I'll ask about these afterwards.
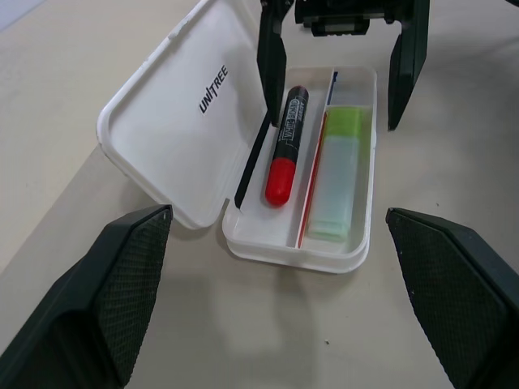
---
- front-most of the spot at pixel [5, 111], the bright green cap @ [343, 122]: the bright green cap @ [343, 122]
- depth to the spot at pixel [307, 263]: 181 millimeters
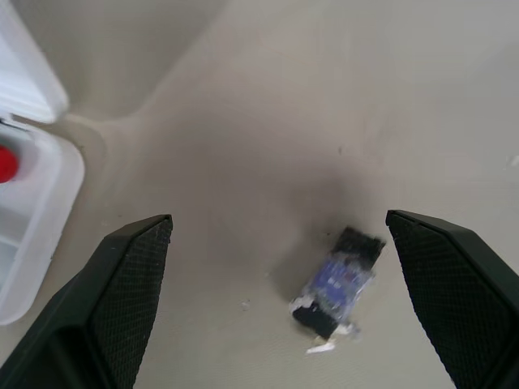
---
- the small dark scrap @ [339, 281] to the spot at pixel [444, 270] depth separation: 45 millimeters
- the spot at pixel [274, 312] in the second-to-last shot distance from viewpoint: 169 millimeters
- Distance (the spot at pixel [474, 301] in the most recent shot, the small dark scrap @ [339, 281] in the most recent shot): 57 millimeters
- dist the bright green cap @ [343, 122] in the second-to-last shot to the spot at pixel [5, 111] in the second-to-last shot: 385 millimeters
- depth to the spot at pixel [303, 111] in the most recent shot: 145 millimeters
